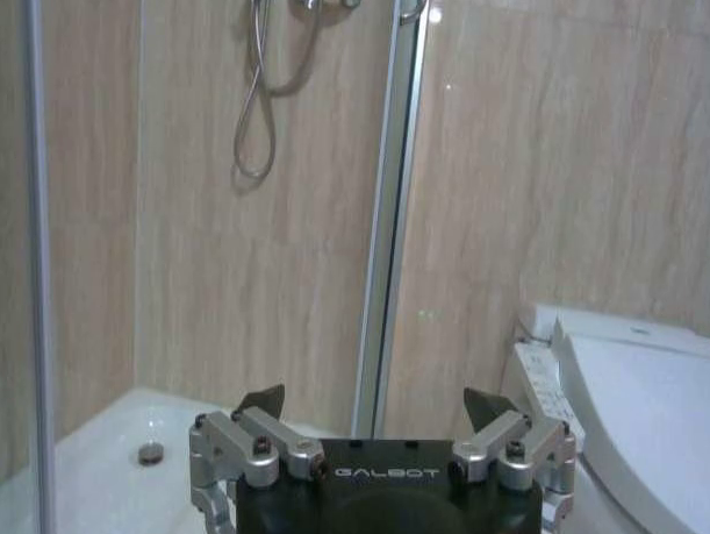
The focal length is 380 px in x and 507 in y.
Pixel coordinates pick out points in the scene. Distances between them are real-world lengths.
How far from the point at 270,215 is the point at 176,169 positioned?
324 mm

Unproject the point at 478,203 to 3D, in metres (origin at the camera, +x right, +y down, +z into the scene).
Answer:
(0.377, -0.146, 1.158)

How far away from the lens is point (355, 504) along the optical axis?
122mm

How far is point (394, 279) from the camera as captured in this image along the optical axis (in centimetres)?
84.2

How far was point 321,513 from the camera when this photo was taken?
12.3cm

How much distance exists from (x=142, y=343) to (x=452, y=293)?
1036mm

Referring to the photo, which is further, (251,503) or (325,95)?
(325,95)

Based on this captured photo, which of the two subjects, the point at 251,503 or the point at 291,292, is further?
the point at 291,292

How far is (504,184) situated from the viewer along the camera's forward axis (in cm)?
114.6

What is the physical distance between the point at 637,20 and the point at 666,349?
27.69 inches

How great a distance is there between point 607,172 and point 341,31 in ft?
2.793

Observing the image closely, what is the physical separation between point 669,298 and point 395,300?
90.5 cm

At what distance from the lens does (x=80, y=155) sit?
1018 millimetres

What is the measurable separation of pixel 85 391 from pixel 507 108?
1.387 metres

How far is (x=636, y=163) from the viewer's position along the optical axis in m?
1.110

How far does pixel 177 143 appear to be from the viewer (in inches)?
47.61

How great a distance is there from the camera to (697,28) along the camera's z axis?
1062 millimetres

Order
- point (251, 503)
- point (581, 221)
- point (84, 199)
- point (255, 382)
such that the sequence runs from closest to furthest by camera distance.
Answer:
point (251, 503) → point (84, 199) → point (581, 221) → point (255, 382)

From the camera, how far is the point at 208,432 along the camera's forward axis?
0.508 feet

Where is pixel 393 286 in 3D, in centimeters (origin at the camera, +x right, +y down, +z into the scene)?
(8.6, 3.3, 84.3)

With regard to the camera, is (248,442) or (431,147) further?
(431,147)

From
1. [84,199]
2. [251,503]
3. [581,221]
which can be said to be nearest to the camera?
[251,503]

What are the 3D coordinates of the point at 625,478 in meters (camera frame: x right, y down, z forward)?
(0.465, 0.272, 0.644)
